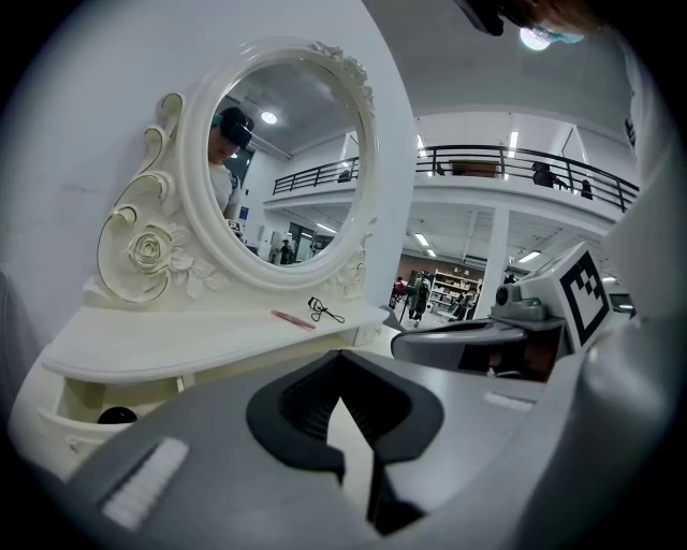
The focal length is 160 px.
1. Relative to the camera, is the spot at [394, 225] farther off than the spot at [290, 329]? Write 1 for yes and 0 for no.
1
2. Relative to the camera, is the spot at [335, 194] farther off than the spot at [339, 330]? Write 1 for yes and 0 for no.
1
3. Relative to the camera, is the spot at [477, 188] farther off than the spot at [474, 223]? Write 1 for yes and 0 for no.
0
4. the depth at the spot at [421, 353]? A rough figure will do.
about 110 mm
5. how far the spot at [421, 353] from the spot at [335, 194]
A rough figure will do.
about 3971 mm
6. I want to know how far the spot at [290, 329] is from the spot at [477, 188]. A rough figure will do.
about 3220 mm
